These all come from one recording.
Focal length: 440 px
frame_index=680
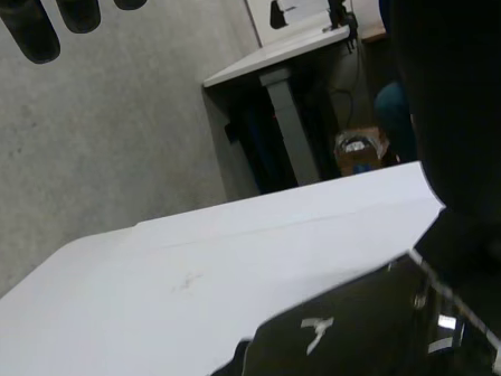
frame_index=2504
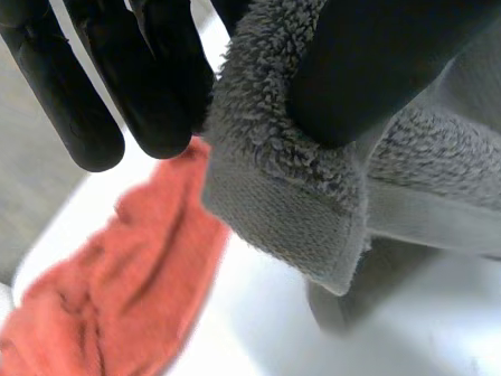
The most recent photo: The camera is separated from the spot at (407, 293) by 0.3 m.
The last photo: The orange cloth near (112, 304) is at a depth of 0.4 m.
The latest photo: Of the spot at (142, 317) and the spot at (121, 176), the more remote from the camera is the spot at (121, 176).
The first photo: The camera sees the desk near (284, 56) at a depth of 1.6 m.
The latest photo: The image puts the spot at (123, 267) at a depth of 0.4 m.
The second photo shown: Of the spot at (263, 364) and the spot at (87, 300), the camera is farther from the spot at (87, 300).
